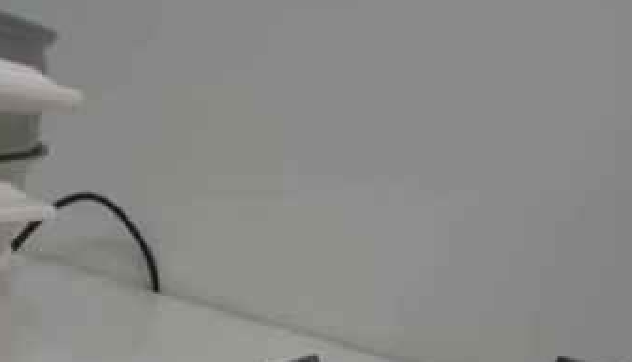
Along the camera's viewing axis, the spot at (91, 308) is 22.5in out.
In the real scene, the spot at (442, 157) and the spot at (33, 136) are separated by 12.3in, point to point.
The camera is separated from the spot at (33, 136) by 14.9in.
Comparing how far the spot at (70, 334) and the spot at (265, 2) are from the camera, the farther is the spot at (265, 2).
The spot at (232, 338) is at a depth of 21.6in.
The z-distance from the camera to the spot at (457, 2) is 20.8in.
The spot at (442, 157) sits 21.1in from the camera.
